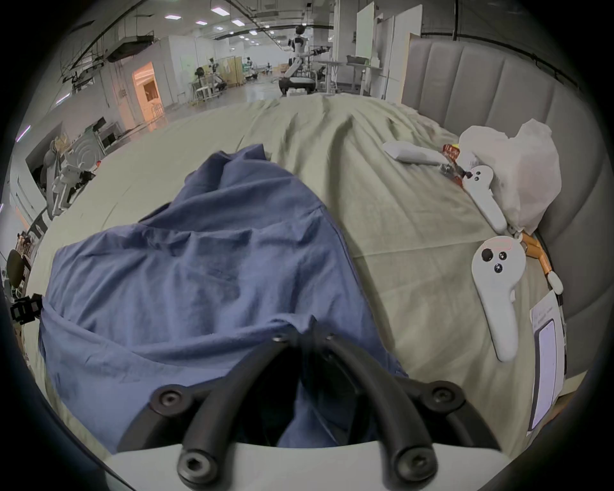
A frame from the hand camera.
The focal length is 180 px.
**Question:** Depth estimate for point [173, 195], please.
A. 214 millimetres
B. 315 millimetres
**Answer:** A

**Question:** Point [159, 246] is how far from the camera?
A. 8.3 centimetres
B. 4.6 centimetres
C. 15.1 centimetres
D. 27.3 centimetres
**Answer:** C

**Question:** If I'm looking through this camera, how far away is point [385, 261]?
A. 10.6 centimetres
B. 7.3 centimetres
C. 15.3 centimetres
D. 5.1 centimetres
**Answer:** C

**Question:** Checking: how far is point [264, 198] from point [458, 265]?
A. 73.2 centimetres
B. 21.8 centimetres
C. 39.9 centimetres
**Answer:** B

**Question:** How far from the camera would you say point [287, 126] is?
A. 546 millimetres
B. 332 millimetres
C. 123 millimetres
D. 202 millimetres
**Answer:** B

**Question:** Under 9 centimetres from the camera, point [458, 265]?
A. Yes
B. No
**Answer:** B

